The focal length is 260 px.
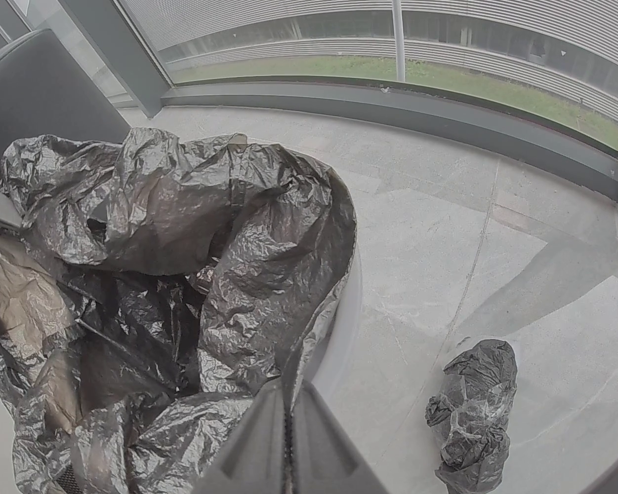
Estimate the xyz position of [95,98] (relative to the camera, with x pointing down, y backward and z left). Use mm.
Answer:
(-231, -281, 324)

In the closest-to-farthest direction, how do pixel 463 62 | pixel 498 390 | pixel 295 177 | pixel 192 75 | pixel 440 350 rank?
pixel 295 177 < pixel 498 390 < pixel 440 350 < pixel 463 62 < pixel 192 75

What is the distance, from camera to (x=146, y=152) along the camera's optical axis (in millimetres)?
95

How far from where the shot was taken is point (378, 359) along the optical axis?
31.1cm

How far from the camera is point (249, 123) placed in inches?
25.25

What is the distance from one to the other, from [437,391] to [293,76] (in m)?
0.737

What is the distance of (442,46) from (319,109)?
30.0 centimetres

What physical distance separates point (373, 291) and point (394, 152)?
276mm

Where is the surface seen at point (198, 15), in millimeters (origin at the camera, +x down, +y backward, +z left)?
(-661, -530, 297)

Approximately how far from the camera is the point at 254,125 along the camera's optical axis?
2.061 feet

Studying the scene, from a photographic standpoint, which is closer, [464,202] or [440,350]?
[440,350]

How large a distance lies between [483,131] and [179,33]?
898 mm

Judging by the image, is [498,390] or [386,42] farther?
[386,42]

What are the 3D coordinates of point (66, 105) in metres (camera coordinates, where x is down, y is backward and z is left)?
(-0.193, -0.228, 0.322)

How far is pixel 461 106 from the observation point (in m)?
0.429

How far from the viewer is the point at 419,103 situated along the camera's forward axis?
0.457m

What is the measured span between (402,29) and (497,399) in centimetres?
58.3

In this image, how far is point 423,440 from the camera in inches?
9.84

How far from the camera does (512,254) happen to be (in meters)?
0.327

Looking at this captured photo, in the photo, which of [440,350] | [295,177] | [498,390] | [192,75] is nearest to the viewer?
[295,177]

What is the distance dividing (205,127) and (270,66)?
26.5 centimetres

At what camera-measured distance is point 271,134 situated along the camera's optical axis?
589 millimetres

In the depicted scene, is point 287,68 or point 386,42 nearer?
point 386,42
